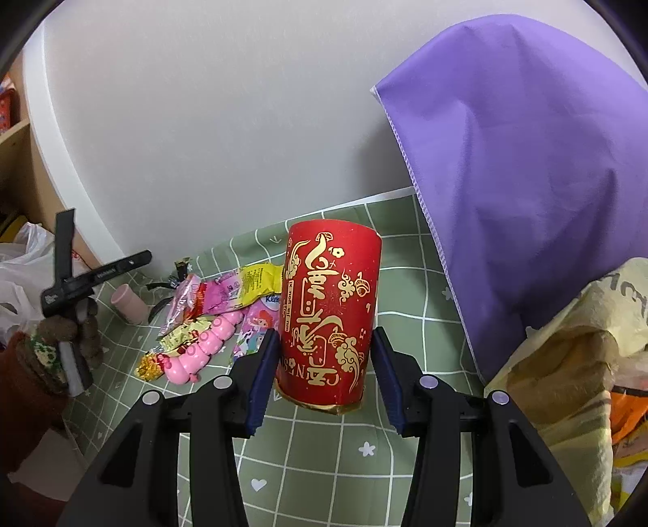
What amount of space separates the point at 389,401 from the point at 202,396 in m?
0.064

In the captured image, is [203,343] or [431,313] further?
[203,343]

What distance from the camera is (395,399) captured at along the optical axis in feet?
0.240

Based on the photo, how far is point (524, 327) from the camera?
19.4cm

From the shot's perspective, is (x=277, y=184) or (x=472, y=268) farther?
(x=277, y=184)

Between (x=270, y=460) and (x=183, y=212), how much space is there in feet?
1.114

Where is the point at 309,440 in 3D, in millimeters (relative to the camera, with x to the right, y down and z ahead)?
(-14, 150, 189)

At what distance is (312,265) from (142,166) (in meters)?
0.346

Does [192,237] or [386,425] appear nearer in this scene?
[386,425]

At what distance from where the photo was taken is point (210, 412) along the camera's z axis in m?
0.061

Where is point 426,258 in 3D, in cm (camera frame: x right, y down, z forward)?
(10.1, -1.5, 23.3)

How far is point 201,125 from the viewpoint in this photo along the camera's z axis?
233 millimetres

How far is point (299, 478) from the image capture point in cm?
16.3

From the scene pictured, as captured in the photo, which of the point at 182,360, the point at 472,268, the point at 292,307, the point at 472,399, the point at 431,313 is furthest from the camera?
the point at 182,360

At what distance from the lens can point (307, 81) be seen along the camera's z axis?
195 mm

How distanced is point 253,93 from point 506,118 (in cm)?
24.1

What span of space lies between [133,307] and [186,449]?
0.939ft

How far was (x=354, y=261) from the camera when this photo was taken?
0.105m

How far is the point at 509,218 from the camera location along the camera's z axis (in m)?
0.163

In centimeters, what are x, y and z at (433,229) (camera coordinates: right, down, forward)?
(7.6, -3.0, 16.3)

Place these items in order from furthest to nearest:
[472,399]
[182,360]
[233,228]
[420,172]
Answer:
[233,228] > [182,360] > [420,172] > [472,399]

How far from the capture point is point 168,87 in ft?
0.635

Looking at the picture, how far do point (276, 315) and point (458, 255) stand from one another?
0.622 ft
